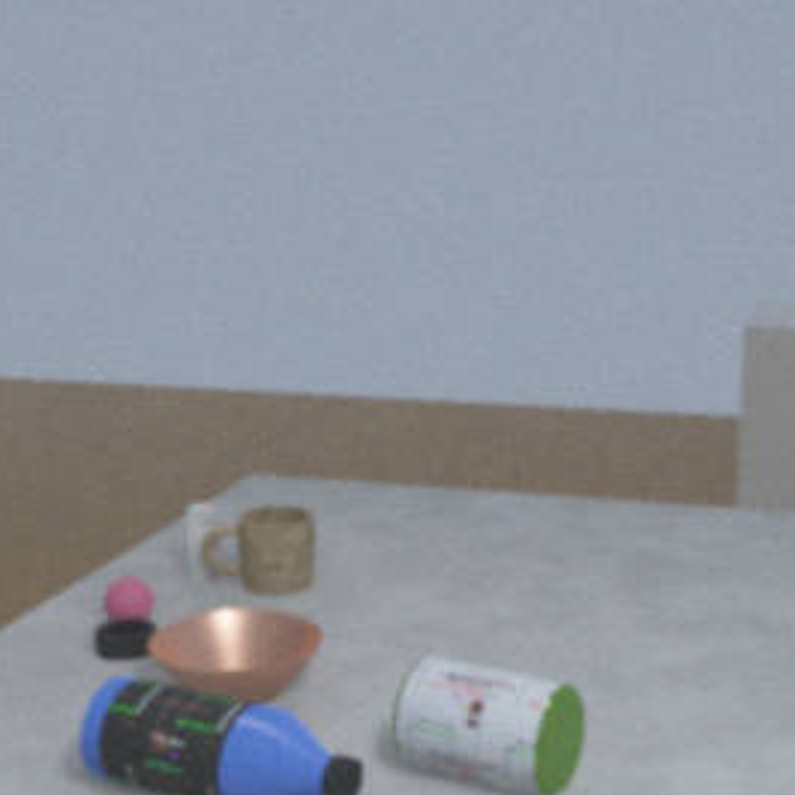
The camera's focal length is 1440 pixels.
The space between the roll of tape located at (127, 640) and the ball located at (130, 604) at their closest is 1.2 cm.
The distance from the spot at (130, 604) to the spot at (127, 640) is 6.3 cm.
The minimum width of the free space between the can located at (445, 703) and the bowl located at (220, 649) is 11.3 cm.
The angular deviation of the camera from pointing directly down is 78°.
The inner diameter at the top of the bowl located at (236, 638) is 12.8 cm.
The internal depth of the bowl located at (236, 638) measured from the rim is 3.9 cm.
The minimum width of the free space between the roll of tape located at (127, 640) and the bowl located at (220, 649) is 5.0 cm.
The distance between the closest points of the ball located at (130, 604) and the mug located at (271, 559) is 8.3 cm.
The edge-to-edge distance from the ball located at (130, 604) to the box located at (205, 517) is 10.1 cm.
